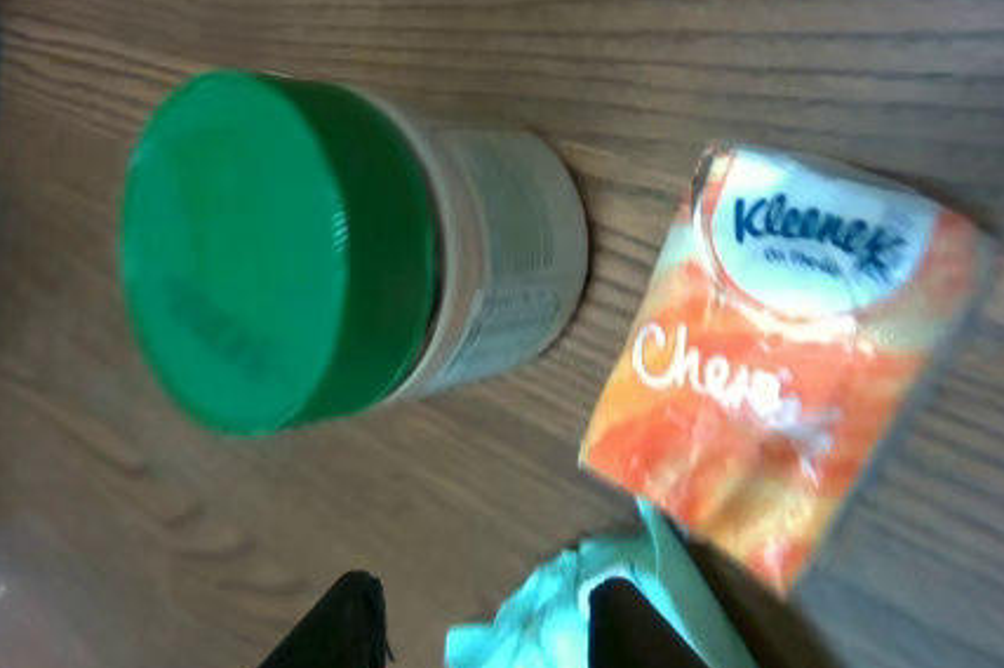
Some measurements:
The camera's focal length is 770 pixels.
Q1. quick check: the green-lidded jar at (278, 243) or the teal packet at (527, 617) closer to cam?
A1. I'd say the green-lidded jar.

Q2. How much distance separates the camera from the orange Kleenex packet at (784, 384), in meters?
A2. Depth: 0.138 m.

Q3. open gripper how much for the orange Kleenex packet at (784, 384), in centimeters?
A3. Looks like 5.0 cm.

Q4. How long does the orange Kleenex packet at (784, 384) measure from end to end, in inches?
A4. Approximately 2.9 in.

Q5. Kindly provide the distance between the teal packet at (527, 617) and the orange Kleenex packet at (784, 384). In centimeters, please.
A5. They're about 9.6 cm apart.

